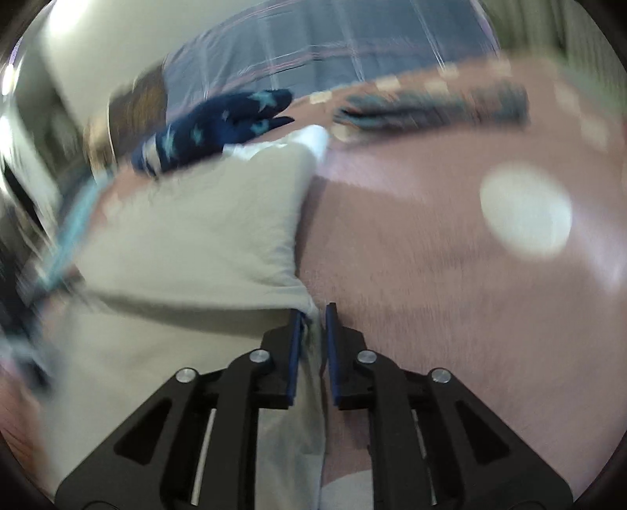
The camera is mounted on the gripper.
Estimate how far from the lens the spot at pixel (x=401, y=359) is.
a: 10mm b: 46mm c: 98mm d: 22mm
c
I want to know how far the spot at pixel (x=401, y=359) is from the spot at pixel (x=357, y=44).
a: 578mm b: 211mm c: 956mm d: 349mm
c
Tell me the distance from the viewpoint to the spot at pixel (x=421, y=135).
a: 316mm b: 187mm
b
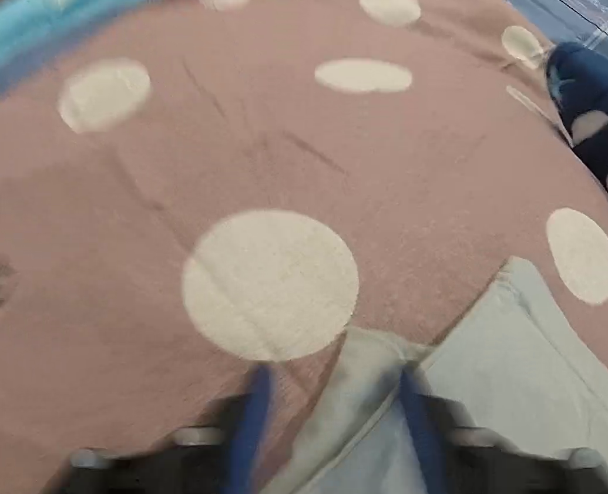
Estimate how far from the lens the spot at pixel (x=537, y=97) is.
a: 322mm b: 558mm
a
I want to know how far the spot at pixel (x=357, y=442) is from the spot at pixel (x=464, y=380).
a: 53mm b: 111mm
a
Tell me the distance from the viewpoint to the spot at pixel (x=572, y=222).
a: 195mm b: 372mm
a
